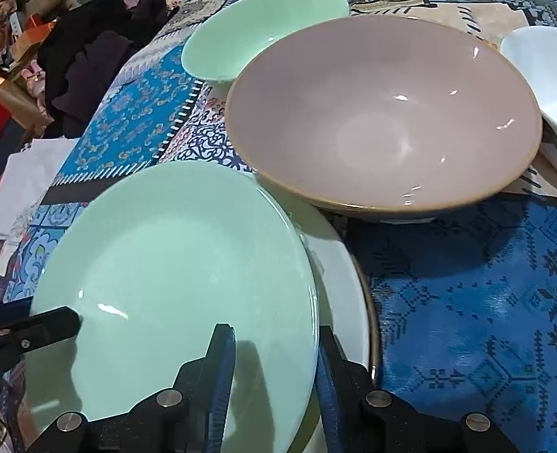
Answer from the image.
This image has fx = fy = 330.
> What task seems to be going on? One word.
Stacking
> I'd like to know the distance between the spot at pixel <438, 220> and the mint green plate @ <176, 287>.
12.9 cm or so.
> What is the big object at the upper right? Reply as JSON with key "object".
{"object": "taupe bowl"}
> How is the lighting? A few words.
Bright, with some glossy reflections
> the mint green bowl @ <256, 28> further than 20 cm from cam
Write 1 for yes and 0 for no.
1
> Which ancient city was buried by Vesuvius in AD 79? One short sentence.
Pompeii was buried by the eruption of Vesuvius.
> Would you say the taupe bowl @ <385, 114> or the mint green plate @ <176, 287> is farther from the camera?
Looks like the taupe bowl.
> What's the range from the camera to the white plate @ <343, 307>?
Estimated at 11.6 cm.
